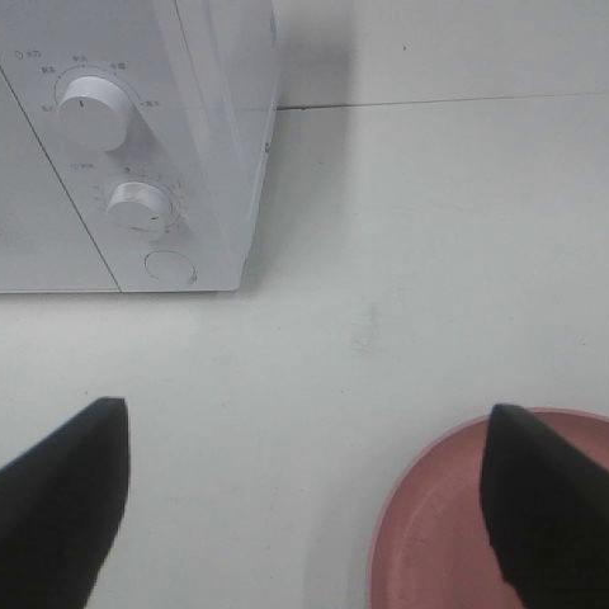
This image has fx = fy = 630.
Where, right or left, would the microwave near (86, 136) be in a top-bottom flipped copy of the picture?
left

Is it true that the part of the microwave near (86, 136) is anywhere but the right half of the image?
yes

